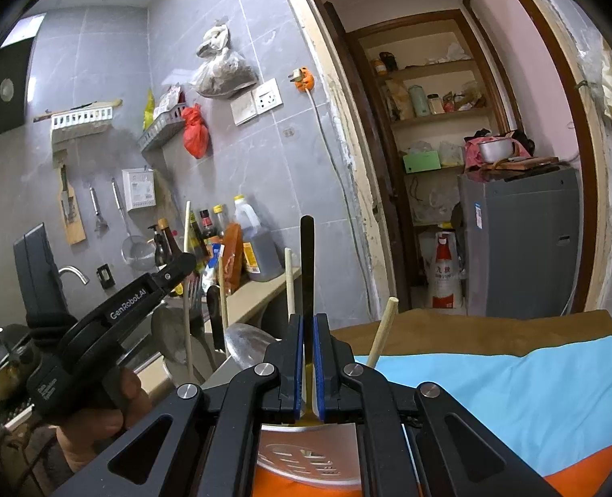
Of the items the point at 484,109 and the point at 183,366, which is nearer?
the point at 183,366

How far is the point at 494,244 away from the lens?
2.397 ft

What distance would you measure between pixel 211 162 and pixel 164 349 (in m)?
0.724

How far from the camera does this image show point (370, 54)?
1.430 m

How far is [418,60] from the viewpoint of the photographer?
4.251 ft

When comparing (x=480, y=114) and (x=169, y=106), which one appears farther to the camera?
(x=480, y=114)

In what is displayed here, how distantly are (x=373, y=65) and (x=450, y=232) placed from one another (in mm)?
1336

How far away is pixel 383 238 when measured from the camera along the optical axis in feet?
2.035

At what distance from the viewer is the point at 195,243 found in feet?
2.608

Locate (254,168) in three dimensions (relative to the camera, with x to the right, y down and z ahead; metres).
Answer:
(-0.151, -0.236, 0.692)

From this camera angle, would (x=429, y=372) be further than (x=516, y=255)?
No

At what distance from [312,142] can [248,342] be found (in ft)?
1.790

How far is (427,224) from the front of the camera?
1.651m

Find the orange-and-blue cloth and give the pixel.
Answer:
(488, 395)

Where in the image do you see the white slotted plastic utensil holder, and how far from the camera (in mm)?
[307, 459], 113 mm

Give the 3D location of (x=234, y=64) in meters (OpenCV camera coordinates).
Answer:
(-0.192, -0.504, 0.516)

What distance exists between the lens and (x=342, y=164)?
1.884ft

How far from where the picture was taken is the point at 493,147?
838 millimetres

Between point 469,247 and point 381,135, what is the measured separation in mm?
714
